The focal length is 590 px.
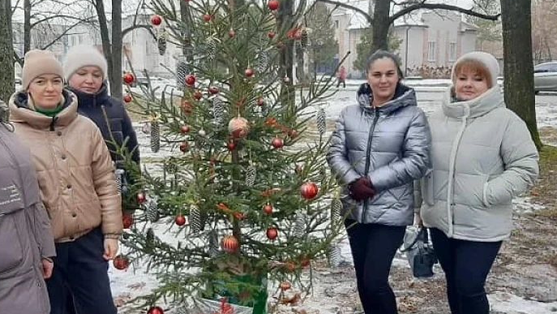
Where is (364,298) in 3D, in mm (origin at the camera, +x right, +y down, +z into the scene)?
(544, 894, 3743)

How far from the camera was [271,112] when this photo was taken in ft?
11.7

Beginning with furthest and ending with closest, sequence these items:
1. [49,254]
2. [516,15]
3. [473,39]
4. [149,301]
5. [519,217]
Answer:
[473,39], [516,15], [519,217], [149,301], [49,254]

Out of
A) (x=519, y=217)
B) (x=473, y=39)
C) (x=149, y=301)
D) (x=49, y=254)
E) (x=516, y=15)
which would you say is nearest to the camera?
(x=49, y=254)

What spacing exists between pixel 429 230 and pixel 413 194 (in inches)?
15.3

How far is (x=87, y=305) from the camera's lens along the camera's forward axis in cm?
327

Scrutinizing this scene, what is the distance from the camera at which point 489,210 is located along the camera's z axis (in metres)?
3.52

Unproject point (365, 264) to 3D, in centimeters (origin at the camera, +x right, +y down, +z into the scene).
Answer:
(54, 66, 365)

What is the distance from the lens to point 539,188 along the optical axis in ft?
30.5

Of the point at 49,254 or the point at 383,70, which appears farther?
the point at 383,70

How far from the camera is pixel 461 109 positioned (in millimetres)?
3603

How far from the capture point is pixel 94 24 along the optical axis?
2142 centimetres

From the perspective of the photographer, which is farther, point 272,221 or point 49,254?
point 272,221

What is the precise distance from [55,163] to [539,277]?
4.54m

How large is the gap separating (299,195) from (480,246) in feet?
3.72

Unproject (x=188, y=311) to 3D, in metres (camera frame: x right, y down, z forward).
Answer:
(-0.53, 0.91, 3.46)

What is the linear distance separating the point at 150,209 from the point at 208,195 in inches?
14.8

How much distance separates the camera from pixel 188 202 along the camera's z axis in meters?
3.26

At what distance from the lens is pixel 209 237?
11.9 feet

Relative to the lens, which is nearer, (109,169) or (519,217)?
(109,169)

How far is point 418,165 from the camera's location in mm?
3504

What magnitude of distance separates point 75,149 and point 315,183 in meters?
1.36

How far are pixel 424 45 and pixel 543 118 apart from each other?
44724 mm
